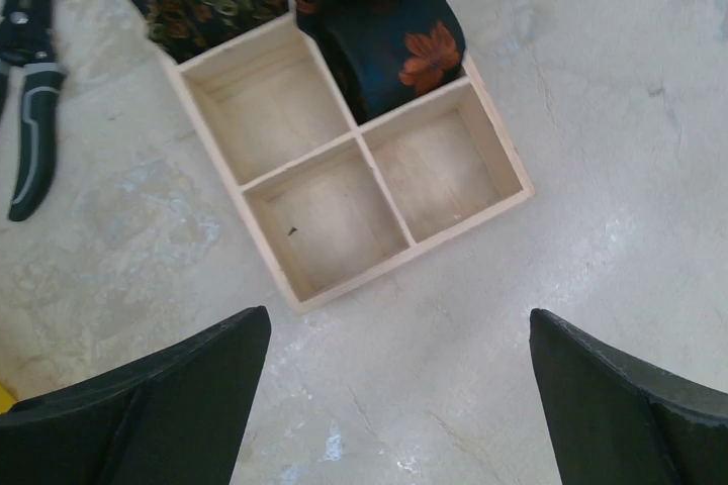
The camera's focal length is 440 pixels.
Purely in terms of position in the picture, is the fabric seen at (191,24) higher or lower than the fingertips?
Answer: Higher.
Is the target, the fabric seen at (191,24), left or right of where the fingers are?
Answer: Left.
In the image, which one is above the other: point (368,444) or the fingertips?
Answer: The fingertips.
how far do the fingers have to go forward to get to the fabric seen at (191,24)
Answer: 16.4 cm.
